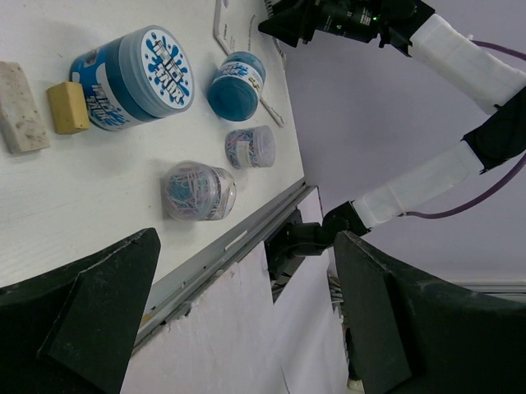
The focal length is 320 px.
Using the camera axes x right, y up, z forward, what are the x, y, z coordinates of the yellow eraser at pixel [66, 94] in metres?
-0.130, 0.072, 0.218
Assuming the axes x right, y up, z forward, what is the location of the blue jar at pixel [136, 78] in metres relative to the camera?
-0.082, 0.083, 0.218
